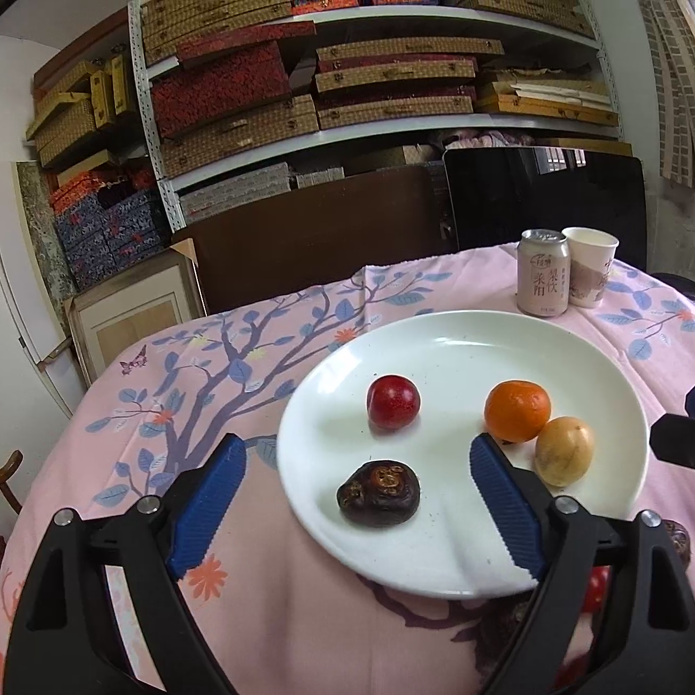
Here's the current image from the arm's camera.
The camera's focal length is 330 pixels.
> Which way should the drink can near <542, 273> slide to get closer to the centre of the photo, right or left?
Left
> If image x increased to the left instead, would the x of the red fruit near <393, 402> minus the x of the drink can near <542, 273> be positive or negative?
Positive
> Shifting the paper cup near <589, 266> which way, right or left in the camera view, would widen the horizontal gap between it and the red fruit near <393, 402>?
Right
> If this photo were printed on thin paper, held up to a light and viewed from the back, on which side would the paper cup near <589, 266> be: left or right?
Left
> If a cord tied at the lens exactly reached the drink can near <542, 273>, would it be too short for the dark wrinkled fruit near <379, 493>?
No
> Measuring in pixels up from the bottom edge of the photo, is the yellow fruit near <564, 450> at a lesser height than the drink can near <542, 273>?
Yes
